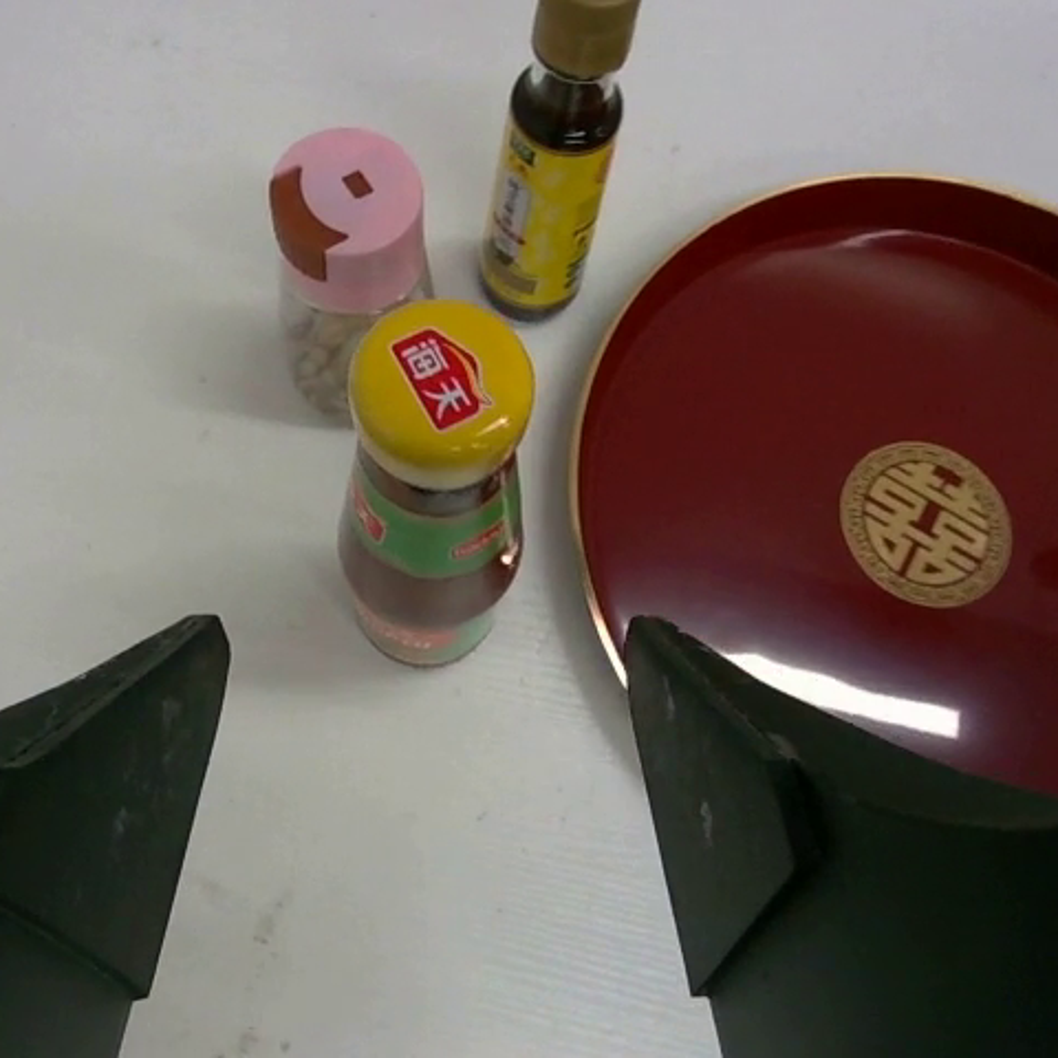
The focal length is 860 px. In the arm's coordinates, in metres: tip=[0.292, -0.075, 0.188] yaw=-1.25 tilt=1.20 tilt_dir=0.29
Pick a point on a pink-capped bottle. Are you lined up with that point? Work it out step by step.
Pink-capped bottle: at (344, 188)
Where the gripper would land if lowered vertically: (399, 738)
Gap right in the picture: about -0.021 m
Gap up in the picture: about 0.151 m
Picture right, in the arm's axes = (cos(yaw), sin(yaw)) = (cos(-1.25), sin(-1.25)) = (0.315, -0.949)
Picture up, in the arm's axes = (-sin(yaw), cos(yaw)) = (0.949, 0.315)
Move = gap right * picture right + gap up * picture up = -0.021 * (0.315, -0.949) + 0.151 * (0.949, 0.315) = (0.137, 0.067) m
Goal = tip + move = (0.292, -0.075) + (0.137, 0.067) = (0.429, -0.008) m
Length of the move = sqrt(0.137^2 + 0.067^2) = 0.153 m
Lined up (within 0.02 m)? 0.153 >= 0.02, so no
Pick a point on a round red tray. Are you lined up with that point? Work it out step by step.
Round red tray: at (873, 439)
Where the gripper would land if lowered vertically: (399, 738)
Gap right in the picture: about 0.196 m
Gap up in the picture: about 0.120 m
Picture right, in the arm's axes = (cos(yaw), sin(yaw)) = (cos(-1.25), sin(-1.25)) = (0.315, -0.949)
Picture up, in the arm's axes = (-sin(yaw), cos(yaw)) = (0.949, 0.315)
Move = gap right * picture right + gap up * picture up = 0.196 * (0.315, -0.949) + 0.120 * (0.949, 0.315) = (0.176, -0.148) m
Goal = tip + move = (0.292, -0.075) + (0.176, -0.148) = (0.468, -0.223) m
Length of the move = sqrt(0.176^2 + (-0.148)^2) = 0.230 m
Lined up (within 0.02 m)? 0.230 >= 0.02, so no
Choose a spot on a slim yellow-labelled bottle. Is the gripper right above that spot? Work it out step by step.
Slim yellow-labelled bottle: at (565, 100)
Where the gripper would land if lowered vertically: (399, 738)
Gap right in the picture: about 0.046 m
Gap up in the picture: about 0.180 m
Picture right, in the arm's axes = (cos(yaw), sin(yaw)) = (cos(-1.25), sin(-1.25)) = (0.315, -0.949)
Picture up, in the arm's axes = (-sin(yaw), cos(yaw)) = (0.949, 0.315)
Move = gap right * picture right + gap up * picture up = 0.046 * (0.315, -0.949) + 0.180 * (0.949, 0.315) = (0.185, 0.013) m
Goal = tip + move = (0.292, -0.075) + (0.185, 0.013) = (0.477, -0.062) m
Length of the move = sqrt(0.185^2 + 0.013^2) = 0.185 m
Lined up (within 0.02 m)? 0.185 >= 0.02, so no
